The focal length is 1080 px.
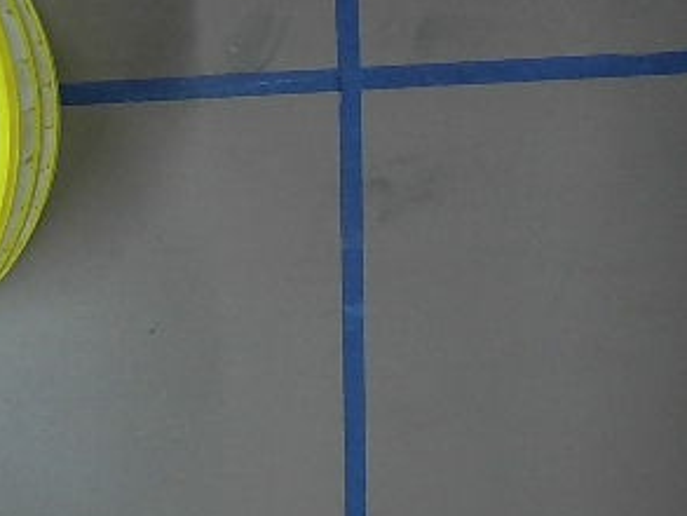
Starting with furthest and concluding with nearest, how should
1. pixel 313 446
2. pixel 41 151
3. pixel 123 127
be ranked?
pixel 313 446
pixel 123 127
pixel 41 151

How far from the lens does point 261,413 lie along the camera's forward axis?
19.68 inches

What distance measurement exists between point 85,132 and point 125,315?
85 mm

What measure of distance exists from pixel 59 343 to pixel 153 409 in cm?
5.3

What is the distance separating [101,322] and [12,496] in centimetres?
9.5

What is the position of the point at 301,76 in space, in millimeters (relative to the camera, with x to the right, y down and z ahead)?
(-19, -79, 476)

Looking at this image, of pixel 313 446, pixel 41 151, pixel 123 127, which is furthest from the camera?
pixel 313 446

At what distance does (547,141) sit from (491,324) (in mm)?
85

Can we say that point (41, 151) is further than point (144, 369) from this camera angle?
No

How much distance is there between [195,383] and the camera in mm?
494

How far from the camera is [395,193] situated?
48.9 cm

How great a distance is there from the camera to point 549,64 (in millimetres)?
487

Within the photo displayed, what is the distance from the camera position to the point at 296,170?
1.582 ft

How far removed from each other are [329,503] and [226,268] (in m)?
0.122

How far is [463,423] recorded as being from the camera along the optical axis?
51.1 centimetres

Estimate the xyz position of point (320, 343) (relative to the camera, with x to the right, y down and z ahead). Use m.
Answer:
(-0.011, 0.039, 0.497)

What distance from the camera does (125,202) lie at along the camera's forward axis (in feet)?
1.562

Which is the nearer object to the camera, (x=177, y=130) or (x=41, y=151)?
(x=41, y=151)

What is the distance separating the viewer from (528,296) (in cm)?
50.4

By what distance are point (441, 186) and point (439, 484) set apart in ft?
0.458

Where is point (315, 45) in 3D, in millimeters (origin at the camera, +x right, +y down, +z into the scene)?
(-13, -92, 474)

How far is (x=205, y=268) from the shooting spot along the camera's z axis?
0.485 meters
